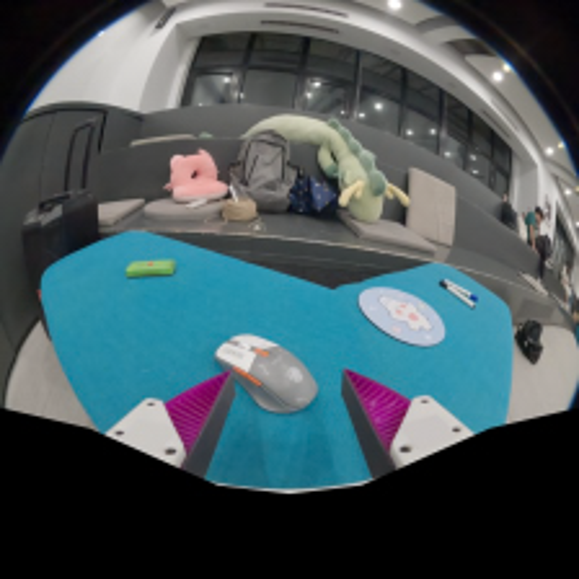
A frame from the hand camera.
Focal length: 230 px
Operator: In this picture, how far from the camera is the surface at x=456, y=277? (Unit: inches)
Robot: 27.5 in
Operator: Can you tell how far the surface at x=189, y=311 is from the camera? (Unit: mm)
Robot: 338 mm
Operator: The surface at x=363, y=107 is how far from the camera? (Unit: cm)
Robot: 201.6 cm
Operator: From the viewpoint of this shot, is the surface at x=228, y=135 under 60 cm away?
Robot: no
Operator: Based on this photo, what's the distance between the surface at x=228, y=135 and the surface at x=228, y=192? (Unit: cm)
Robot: 79.0 cm
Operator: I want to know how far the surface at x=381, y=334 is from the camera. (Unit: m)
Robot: 0.353 m
